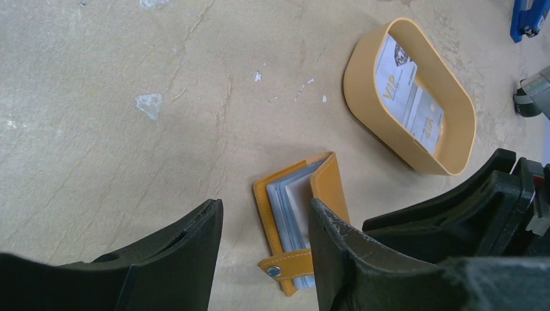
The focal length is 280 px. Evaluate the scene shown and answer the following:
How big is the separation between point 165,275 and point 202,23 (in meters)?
0.181

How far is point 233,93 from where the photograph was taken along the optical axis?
212 mm

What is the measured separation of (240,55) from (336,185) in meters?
0.131

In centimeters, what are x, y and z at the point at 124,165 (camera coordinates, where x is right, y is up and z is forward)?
(-9.6, -0.5, 17.3)

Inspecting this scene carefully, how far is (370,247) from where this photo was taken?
0.082 meters

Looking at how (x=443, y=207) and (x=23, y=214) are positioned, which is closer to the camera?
(x=23, y=214)

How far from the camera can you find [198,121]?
0.647 ft

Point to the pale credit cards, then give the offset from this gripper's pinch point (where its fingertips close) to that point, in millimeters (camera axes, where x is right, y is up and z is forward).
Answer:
(407, 97), offset (145, 90, 148)

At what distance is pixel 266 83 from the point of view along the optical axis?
22.7 cm

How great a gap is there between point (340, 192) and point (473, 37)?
1.232 ft

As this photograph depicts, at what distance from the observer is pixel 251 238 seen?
22.0cm

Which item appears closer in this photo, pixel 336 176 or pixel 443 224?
pixel 443 224

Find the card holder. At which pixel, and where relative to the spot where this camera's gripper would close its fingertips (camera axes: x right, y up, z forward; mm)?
(294, 220), offset (20, -22, 64)

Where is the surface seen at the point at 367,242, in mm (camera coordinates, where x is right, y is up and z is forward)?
(27, -26, 87)

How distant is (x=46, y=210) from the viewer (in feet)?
0.499

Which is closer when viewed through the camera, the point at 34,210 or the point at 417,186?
the point at 34,210

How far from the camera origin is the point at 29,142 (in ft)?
0.486

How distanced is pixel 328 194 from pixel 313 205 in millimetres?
89

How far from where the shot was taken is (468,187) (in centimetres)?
18.7

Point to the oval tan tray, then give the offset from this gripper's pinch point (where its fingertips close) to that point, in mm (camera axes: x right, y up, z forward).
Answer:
(363, 97), offset (83, 79, 101)
